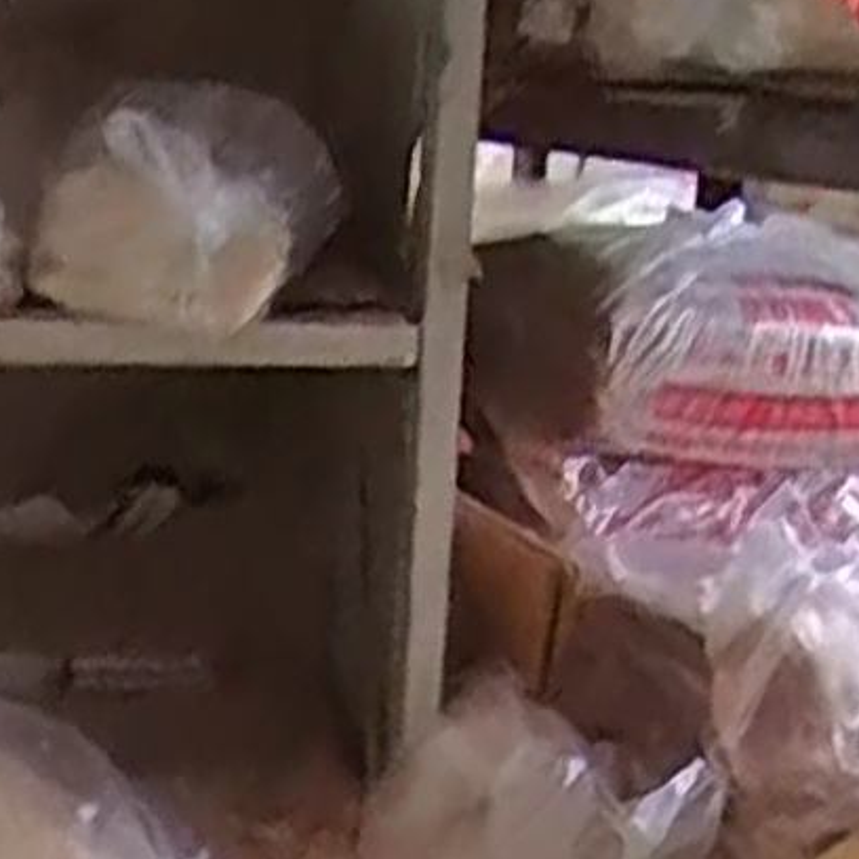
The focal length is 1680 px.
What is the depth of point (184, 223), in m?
0.886
